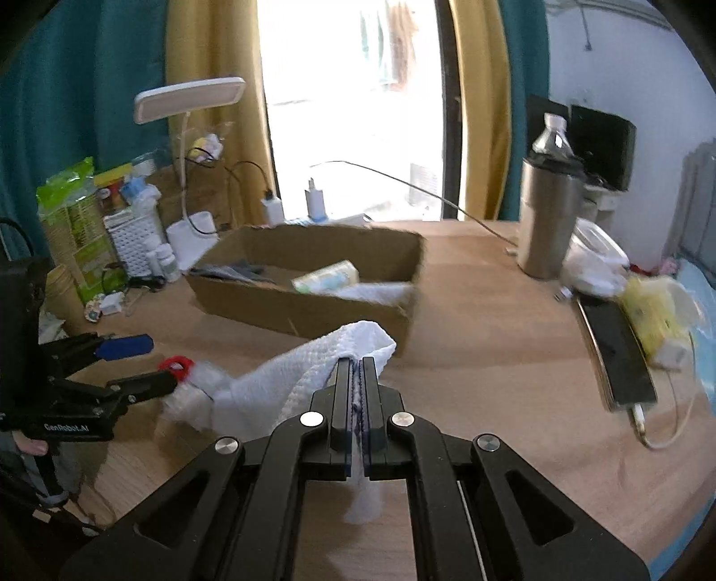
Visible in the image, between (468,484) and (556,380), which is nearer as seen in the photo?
(468,484)

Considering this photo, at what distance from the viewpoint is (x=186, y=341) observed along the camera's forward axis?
0.281 meters

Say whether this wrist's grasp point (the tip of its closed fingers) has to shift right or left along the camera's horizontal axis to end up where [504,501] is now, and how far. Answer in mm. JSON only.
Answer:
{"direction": "right", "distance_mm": 34}

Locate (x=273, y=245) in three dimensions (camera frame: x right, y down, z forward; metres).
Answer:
(-0.111, -0.065, 0.366)

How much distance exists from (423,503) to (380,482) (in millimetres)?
137

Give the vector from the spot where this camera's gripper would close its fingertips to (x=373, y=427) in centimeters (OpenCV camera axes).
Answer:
(0.5, 0.4, -5.3)

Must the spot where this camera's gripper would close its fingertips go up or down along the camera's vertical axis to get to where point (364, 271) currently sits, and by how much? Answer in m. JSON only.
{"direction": "up", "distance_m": 0.062}

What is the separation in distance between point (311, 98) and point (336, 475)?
1.951 metres

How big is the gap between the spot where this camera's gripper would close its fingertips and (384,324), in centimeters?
9.4

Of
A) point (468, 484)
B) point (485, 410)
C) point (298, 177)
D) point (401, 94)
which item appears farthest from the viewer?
point (298, 177)

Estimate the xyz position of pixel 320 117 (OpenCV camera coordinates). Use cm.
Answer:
(-22.5, -116.0, 155.8)

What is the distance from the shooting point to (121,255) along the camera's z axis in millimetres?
363

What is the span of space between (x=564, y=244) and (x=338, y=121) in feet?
5.530

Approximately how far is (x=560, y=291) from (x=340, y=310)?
0.924ft

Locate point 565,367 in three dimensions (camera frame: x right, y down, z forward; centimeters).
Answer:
(20.4, 7.3, 20.1)

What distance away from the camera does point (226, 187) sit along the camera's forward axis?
47.5 centimetres

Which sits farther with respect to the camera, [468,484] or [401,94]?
[401,94]

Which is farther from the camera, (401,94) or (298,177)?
(298,177)

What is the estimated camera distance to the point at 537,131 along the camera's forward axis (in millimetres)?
1036

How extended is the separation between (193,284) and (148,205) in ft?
0.787

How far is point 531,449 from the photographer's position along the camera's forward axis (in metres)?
0.151

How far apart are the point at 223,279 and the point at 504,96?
1.058 metres

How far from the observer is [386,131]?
1.497 m

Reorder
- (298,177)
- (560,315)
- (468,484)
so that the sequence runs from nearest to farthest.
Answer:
(468,484), (560,315), (298,177)

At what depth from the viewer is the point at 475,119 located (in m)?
0.734

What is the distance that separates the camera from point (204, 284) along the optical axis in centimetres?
27.0

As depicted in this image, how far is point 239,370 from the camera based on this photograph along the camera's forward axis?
0.809 ft
